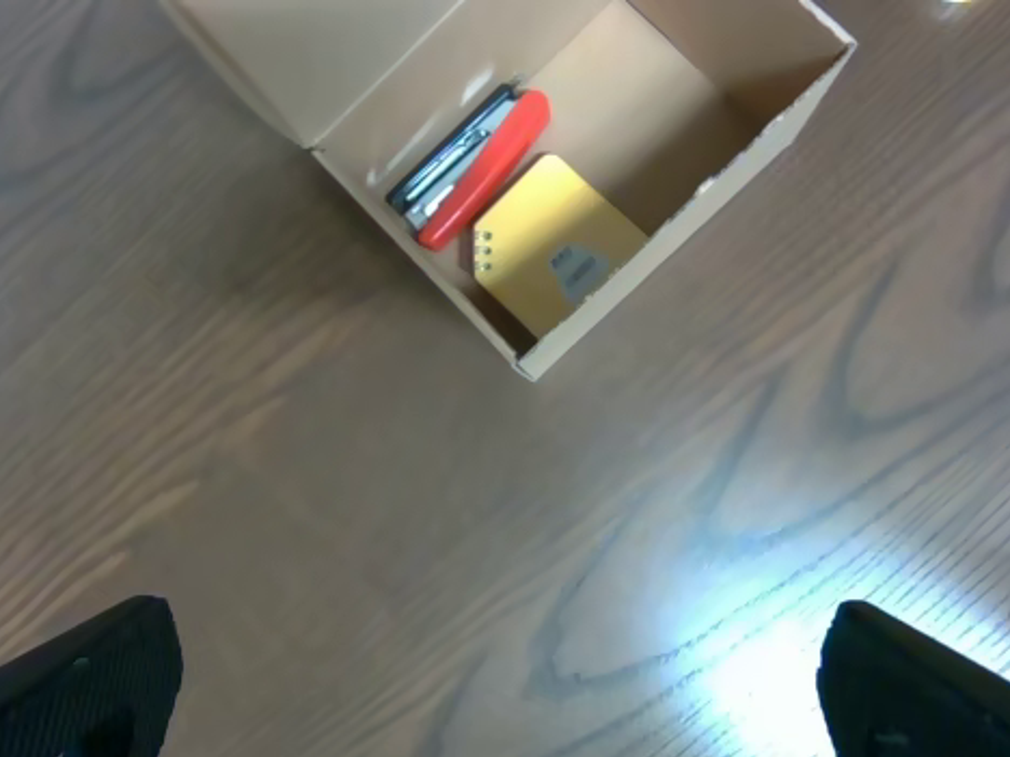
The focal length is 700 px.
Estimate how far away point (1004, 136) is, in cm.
36.3
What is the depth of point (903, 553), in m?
0.356
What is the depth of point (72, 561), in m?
0.424
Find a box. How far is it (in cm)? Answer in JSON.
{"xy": [687, 83], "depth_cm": 38.8}
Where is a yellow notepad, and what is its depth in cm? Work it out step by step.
Position in the image: (557, 238)
Edges: (496, 297), (599, 195)
Span in the image = sqrt((599 - 496)^2 + (297 - 195)^2) = 145 px
Physical span: about 7.8 cm
Depth = focal length * physical span / span in the image = 700 * 7.8 / 145 = 37.7 cm
